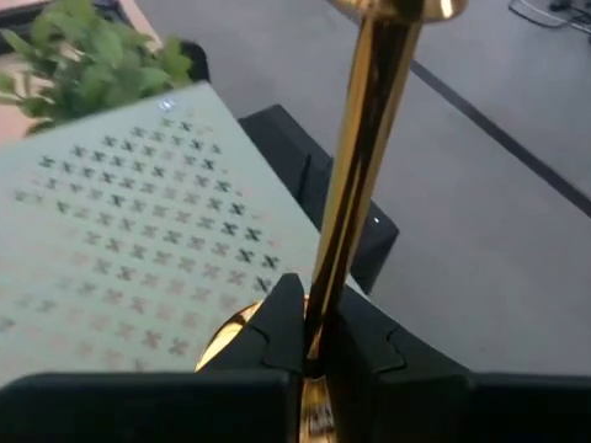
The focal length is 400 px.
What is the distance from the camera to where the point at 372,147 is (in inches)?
2.36

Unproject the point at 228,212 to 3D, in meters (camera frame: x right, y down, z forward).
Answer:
(-0.030, -0.004, 0.178)

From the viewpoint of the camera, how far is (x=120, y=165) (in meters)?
0.190

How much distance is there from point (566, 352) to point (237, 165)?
1.240 meters

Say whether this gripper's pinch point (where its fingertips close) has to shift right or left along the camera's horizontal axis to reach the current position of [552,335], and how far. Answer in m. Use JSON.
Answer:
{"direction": "right", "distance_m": 0.696}

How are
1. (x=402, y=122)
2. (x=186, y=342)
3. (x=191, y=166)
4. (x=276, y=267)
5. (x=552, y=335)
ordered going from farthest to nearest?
(x=402, y=122) > (x=552, y=335) > (x=191, y=166) > (x=276, y=267) > (x=186, y=342)

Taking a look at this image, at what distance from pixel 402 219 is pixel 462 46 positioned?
3.613 ft

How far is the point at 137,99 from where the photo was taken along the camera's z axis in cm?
26.2

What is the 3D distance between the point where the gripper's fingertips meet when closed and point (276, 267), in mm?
56

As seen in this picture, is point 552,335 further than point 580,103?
No

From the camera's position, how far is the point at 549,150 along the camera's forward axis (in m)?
1.537

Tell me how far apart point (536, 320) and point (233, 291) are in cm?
123.8

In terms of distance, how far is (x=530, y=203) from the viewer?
1383 millimetres

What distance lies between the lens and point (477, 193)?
54.92 inches

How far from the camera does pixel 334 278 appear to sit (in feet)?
0.253

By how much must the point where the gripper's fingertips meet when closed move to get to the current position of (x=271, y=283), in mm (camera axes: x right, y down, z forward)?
(-14, 6, 50)

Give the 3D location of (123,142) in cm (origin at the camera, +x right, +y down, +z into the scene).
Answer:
(-8.7, -4.0, 19.9)

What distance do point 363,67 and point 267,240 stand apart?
0.403 feet

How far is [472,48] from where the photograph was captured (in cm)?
190.5

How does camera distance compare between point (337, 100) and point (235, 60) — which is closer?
point (337, 100)

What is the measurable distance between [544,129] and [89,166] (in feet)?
5.912

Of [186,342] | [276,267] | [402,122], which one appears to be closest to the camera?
[186,342]

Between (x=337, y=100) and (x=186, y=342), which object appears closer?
(x=186, y=342)

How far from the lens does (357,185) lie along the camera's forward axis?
2.52 inches

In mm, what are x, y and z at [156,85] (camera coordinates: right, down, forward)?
(-95, -93, 270)

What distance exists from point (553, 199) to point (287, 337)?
159.3cm

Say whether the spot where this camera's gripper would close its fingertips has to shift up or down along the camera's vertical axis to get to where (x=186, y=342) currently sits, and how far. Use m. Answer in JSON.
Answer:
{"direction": "down", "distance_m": 0.025}
